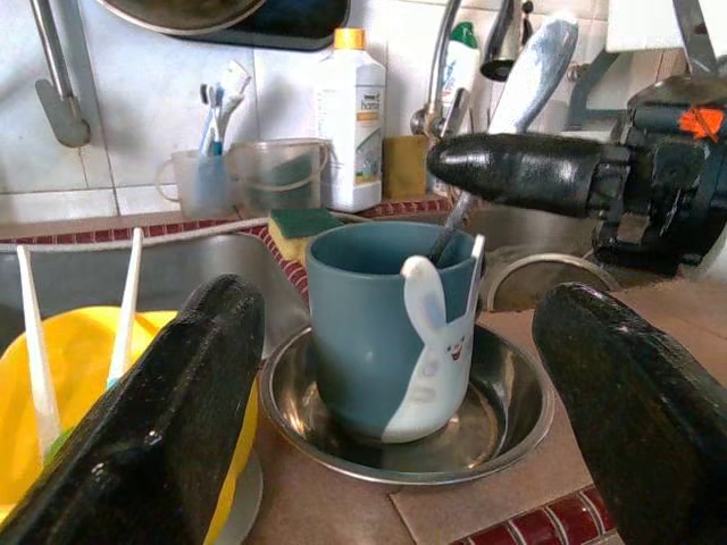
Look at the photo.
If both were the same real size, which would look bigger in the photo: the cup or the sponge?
the cup
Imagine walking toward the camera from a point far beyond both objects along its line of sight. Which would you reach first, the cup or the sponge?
the sponge
